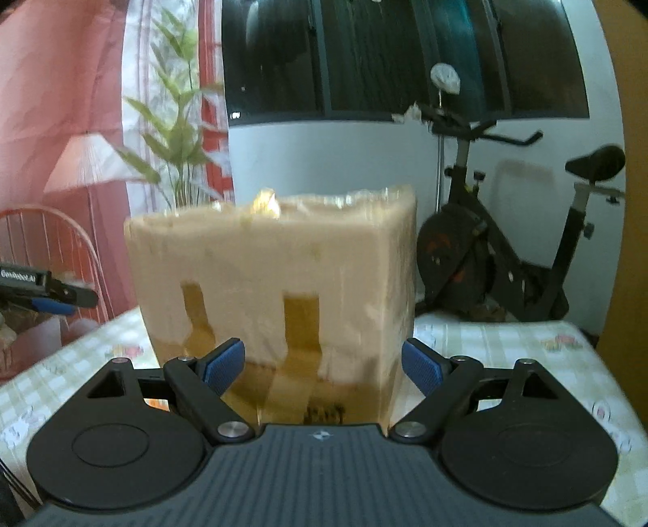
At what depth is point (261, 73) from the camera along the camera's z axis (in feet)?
4.16

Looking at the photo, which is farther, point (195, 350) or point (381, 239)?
point (195, 350)

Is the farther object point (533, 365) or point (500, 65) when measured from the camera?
point (500, 65)

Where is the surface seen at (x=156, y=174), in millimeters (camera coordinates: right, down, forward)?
(-429, -246, 681)

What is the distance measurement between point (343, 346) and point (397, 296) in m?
0.06

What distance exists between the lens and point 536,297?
921mm

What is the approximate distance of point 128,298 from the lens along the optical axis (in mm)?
639

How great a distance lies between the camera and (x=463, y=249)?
1.20 m

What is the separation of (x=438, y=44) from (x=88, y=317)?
7.219 feet

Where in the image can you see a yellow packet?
(265, 205)

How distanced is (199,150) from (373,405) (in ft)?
2.74

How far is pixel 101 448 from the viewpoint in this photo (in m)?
0.04

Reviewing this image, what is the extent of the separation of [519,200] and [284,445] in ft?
4.83

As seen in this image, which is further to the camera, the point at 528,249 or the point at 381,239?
the point at 528,249

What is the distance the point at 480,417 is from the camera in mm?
55

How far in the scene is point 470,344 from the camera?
1.302 feet

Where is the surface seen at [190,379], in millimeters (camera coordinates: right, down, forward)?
(-37, 32, 77)

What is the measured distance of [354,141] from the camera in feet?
4.48
